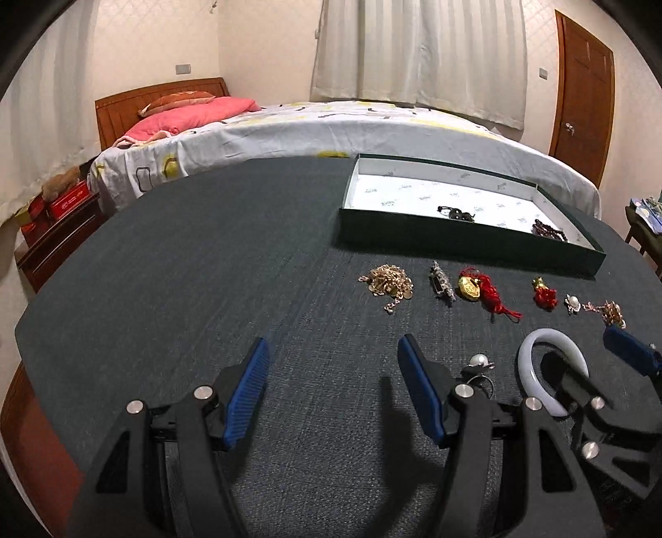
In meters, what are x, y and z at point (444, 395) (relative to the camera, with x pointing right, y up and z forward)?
(0.037, -0.039, 0.072)

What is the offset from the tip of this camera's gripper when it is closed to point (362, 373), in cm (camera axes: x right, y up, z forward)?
(1.6, -1.8, 0.2)

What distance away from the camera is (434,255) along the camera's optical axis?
0.694 ft

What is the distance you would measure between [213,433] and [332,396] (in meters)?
0.075

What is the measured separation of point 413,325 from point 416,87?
1.918 meters

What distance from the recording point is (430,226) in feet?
0.650

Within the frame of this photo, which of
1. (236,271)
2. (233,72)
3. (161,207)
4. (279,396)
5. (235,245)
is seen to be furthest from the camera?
(233,72)

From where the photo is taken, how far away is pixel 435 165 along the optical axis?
34.4 centimetres

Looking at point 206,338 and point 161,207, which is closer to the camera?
point 206,338

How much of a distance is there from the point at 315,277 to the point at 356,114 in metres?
0.821

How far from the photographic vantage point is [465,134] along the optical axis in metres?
0.473

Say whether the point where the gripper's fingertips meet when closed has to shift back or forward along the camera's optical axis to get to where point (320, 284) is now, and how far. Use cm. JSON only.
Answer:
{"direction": "forward", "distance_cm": 5.6}

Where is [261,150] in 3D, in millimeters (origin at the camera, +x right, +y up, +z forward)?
(-192, 338, 591)

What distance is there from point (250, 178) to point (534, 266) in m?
0.444

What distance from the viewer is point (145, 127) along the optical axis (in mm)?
815

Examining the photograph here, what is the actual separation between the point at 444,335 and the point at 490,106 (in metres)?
2.026

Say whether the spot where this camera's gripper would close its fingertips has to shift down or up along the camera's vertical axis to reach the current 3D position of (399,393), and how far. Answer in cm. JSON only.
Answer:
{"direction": "down", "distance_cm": 2.7}

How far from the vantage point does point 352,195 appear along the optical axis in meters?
0.284

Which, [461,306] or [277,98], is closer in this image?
[461,306]

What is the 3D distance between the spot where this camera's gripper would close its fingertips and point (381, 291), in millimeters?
65

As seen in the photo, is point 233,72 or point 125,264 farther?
point 233,72

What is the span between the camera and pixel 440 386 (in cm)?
7.7

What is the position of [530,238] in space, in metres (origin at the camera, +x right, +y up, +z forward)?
(0.183, 0.036, 0.181)

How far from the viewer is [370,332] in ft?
0.506

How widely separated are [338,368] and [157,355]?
12.2 cm

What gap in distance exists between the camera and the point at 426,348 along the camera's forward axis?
143 mm

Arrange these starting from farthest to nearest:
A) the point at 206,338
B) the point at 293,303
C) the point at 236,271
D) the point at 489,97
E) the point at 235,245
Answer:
the point at 489,97
the point at 235,245
the point at 236,271
the point at 293,303
the point at 206,338
